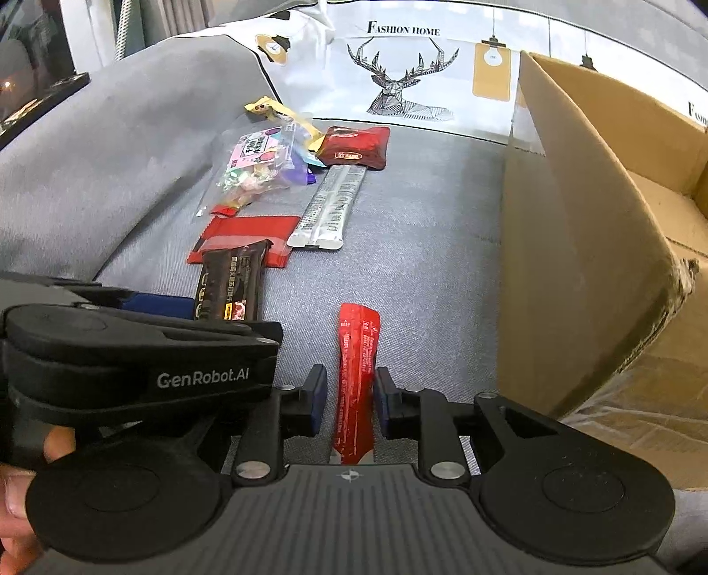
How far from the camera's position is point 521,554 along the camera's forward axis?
0.105ft

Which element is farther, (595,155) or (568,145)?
(568,145)

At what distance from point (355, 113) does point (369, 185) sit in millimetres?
200

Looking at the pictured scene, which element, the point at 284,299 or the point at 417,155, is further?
the point at 417,155

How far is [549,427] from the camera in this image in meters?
0.065

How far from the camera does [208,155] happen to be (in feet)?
1.091

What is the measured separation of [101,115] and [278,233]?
207mm

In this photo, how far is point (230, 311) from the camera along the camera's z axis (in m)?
0.182

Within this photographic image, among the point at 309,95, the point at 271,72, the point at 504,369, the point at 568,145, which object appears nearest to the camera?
the point at 568,145

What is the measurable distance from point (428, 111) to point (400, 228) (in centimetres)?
27.6

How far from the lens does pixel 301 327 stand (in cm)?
19.4

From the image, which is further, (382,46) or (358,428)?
(382,46)

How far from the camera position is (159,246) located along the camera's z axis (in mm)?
254

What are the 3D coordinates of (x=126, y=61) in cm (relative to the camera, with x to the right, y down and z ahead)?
(-25.5, -26.6, 23.5)

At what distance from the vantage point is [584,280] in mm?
82

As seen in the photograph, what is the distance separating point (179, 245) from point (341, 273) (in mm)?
144

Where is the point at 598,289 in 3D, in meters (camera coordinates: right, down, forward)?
(0.067, -0.002, 0.072)

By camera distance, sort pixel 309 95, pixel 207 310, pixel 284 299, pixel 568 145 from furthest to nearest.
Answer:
pixel 309 95, pixel 284 299, pixel 207 310, pixel 568 145

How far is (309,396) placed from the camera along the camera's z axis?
0.329 ft

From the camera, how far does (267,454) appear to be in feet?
0.200

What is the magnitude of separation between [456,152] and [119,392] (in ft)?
1.225

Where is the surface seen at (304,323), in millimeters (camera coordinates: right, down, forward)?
(-28, 16, 196)

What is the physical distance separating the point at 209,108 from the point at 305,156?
142 millimetres
